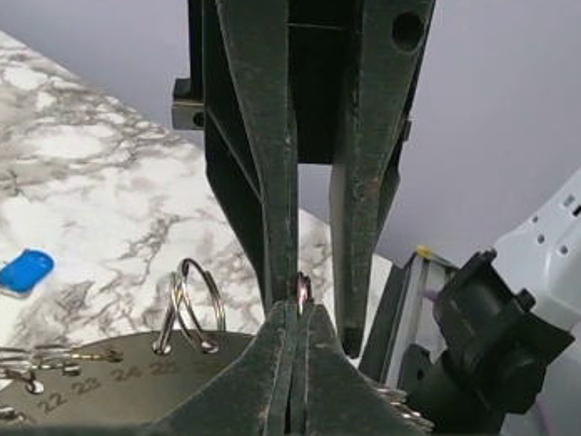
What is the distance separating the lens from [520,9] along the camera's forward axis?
2.146 ft

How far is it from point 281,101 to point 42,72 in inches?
25.07

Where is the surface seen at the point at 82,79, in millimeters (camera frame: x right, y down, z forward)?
(-250, -167, 808)

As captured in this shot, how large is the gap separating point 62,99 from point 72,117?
35 millimetres

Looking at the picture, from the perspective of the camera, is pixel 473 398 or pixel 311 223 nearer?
pixel 473 398

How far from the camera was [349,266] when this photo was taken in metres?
0.16

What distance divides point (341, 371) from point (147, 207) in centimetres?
51.2

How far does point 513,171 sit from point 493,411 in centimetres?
34.2

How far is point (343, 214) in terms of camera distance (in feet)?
0.54

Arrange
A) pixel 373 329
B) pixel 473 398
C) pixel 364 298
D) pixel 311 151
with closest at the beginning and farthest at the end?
1. pixel 364 298
2. pixel 311 151
3. pixel 473 398
4. pixel 373 329

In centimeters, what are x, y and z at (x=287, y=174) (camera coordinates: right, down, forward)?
(0.0, -1.0, 16.0)

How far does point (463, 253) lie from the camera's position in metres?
0.76

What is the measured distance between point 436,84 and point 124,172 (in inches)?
13.31

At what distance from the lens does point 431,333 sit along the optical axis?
2.106 feet

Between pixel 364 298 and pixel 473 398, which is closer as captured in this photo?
pixel 364 298

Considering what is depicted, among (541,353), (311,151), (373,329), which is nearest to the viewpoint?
(311,151)

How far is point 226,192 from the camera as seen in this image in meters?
0.20

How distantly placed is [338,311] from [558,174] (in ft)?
2.00

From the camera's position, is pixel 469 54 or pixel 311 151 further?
pixel 469 54

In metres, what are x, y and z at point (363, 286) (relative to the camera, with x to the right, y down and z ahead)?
(0.018, 0.017, 0.160)

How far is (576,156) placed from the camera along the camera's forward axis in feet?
2.26

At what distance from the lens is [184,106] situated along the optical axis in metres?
0.21

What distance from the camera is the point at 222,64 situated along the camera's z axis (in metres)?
0.19
